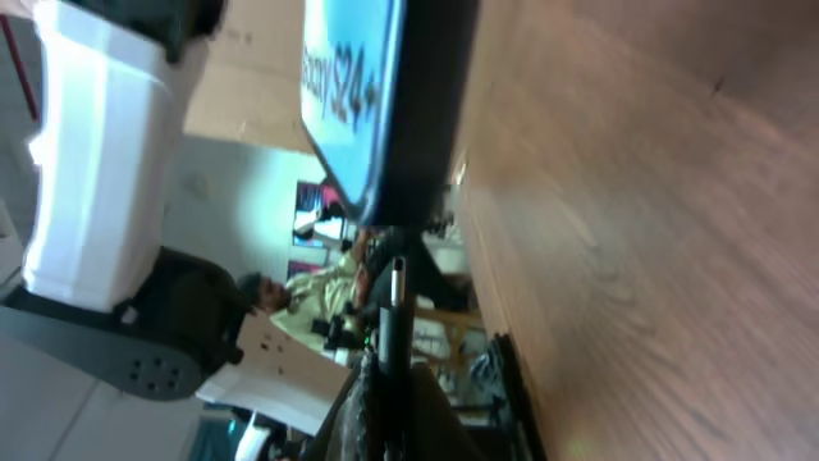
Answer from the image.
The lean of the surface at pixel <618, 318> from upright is 90 degrees.
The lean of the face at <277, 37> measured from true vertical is 1 degree.
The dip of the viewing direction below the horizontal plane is 11 degrees.
